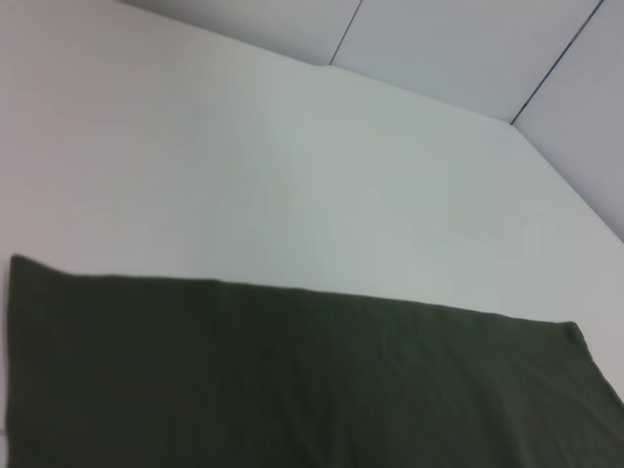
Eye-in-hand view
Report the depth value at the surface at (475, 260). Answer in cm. 61.5 cm.
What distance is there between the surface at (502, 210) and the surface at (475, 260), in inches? Straight line: 6.3 in.
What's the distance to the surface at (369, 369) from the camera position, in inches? I'd say 16.5 in.
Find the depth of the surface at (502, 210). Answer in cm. I'd say 74.6 cm.
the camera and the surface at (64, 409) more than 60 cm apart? nope
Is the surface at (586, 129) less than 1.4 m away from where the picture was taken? yep
